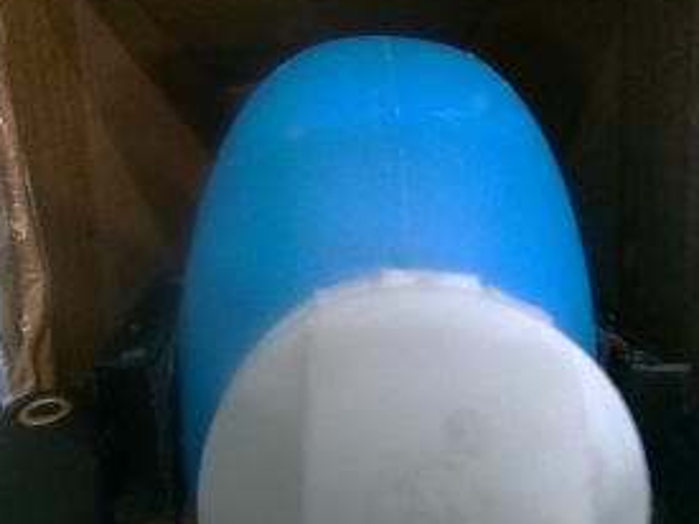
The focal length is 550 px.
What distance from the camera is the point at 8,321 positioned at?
6.3 cm

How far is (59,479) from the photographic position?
0.058 metres

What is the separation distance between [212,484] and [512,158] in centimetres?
5.8

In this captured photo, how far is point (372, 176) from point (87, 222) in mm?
42

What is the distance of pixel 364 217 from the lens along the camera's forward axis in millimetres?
73

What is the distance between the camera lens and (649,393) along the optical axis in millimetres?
75

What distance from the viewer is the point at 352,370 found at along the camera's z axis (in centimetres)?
6.0

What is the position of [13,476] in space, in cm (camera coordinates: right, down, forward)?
(-3.7, 2.4, 5.7)

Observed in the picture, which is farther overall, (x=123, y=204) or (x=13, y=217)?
(x=123, y=204)

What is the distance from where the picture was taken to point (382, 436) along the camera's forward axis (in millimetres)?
57

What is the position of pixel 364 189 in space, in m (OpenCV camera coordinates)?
(0.002, -0.010, 0.075)

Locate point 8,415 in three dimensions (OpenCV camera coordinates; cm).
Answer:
(-4.2, 1.9, 6.5)

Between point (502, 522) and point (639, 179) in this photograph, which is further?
point (639, 179)

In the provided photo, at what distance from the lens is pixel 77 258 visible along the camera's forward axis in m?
0.075

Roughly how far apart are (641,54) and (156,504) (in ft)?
0.340

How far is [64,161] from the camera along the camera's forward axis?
0.072 m

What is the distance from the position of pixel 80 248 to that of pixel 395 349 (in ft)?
0.153

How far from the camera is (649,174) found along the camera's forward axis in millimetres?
93

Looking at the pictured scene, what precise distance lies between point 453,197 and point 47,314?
0.179 feet
